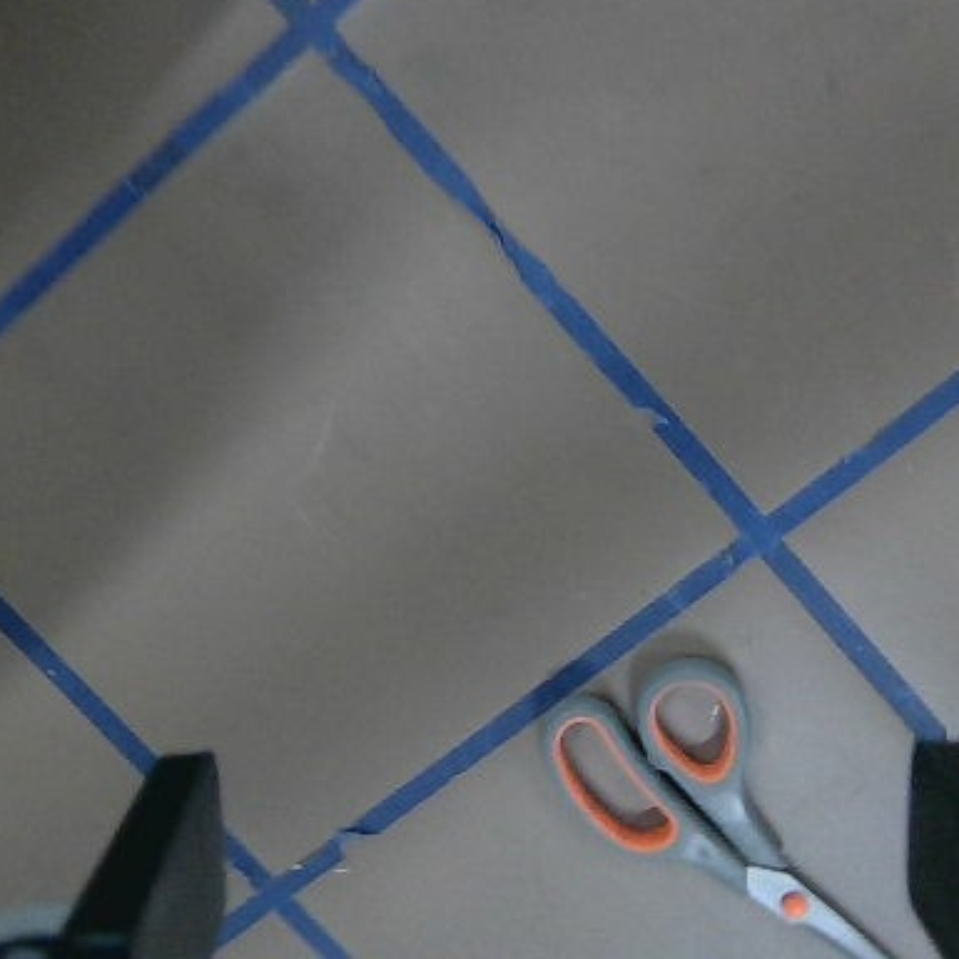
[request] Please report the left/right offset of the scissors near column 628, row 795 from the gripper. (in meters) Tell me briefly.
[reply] Probably 0.047 metres to the right.
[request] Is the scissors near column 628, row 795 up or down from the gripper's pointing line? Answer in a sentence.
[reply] Shift down.
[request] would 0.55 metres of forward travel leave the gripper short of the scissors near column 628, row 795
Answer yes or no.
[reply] no
